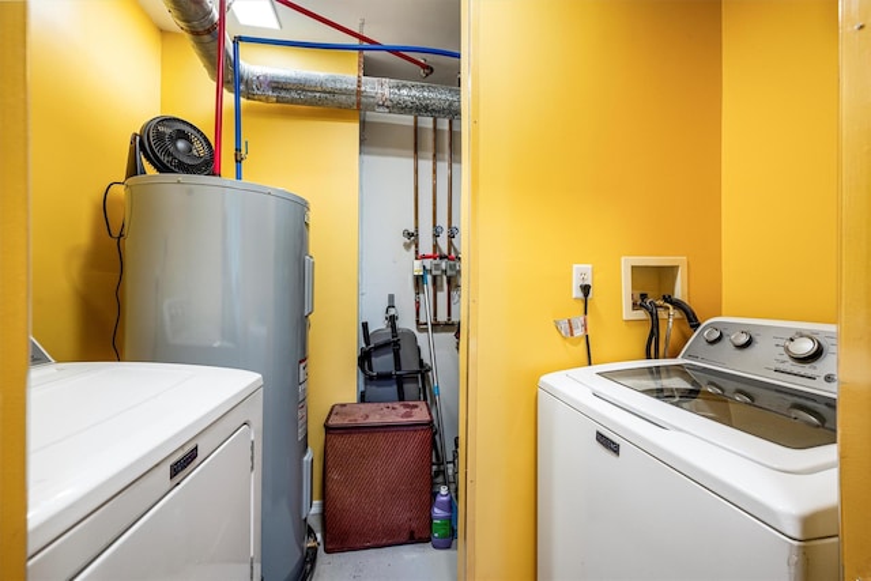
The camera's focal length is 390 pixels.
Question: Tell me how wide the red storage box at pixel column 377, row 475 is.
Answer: 0.41 m.

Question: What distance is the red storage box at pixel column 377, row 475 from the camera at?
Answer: 1.50 m.

